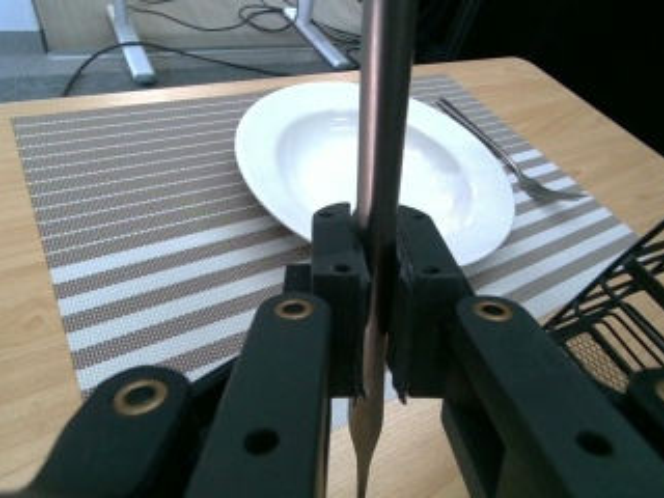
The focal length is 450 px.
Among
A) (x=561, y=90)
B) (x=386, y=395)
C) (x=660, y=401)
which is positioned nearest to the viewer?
(x=660, y=401)

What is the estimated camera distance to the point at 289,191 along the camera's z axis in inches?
11.92

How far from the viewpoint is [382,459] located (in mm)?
224

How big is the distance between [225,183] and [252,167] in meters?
0.042

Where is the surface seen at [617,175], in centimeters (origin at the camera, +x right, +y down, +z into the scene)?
(30.0, -7.8, 46.6)

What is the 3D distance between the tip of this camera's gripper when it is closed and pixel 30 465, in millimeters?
187

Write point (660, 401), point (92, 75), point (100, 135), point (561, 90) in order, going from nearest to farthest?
1. point (660, 401)
2. point (100, 135)
3. point (561, 90)
4. point (92, 75)

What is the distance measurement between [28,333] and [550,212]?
1.291 ft

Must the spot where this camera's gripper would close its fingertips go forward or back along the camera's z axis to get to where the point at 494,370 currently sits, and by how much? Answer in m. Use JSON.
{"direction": "back", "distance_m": 0.047}

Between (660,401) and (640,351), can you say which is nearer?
(660,401)

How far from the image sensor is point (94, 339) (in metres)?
0.234

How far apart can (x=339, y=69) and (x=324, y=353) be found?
190.7 cm

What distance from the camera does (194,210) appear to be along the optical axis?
308mm

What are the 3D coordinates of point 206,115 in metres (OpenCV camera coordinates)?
(-0.106, -0.113, 0.382)

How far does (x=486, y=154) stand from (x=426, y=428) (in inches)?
9.13

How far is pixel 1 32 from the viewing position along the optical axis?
141.6 centimetres

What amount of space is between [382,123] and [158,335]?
0.204 m

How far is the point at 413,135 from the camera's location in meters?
0.389

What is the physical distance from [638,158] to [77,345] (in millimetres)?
567

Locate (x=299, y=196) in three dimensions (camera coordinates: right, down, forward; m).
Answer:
(-0.023, -0.038, 0.320)

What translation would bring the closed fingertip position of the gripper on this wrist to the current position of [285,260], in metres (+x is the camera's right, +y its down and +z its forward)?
(-0.037, 0.012, 0.188)

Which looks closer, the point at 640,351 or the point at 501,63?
the point at 640,351

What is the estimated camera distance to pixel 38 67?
1420 mm

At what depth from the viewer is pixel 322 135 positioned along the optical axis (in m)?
0.373

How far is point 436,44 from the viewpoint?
1.792 metres

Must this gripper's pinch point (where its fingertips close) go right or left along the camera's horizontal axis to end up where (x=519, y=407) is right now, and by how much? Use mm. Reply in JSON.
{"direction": "right", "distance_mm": 17}

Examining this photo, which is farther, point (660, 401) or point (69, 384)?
point (69, 384)
